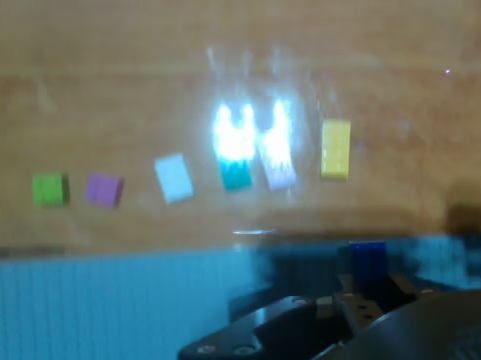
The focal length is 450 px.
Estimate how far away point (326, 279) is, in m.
0.27
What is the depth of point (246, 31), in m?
0.27
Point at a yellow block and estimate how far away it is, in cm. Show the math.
Location: (337, 150)
Opposite edges: (334, 179), (337, 119)
Span in the image = √((337 − 334)² + (179 − 119)²) = 60 px
Real span ≈ 3.5 cm
Depth = focal length × real span / span in the image = 450 × 3.5 / 60 = 26.2 cm
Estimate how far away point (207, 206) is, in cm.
26.7
